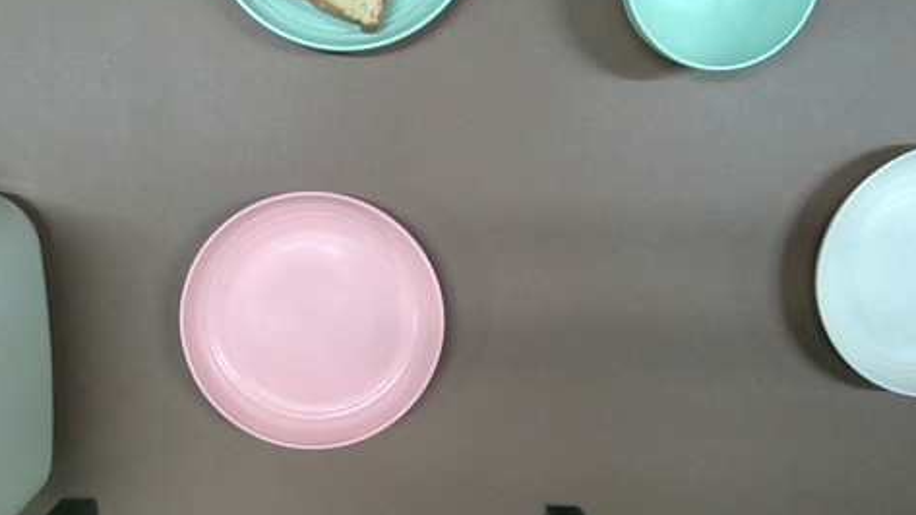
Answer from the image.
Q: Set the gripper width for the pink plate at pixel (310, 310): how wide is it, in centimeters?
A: 19.9 centimeters.
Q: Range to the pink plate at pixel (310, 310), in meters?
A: 0.579 meters.
